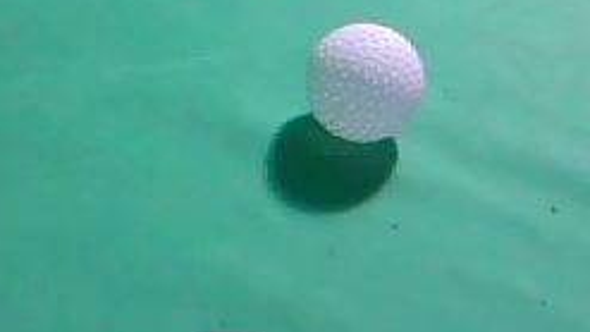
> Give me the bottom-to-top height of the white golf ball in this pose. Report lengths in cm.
3.8
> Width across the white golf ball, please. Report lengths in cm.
3.7
